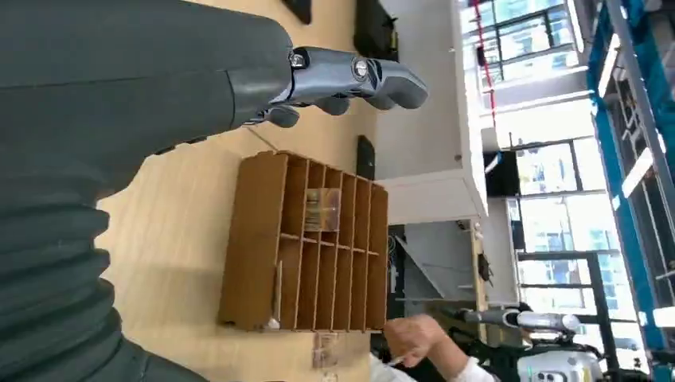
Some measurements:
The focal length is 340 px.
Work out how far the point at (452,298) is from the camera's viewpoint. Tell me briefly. The depth at the point at (452,298) is 8.9 feet.
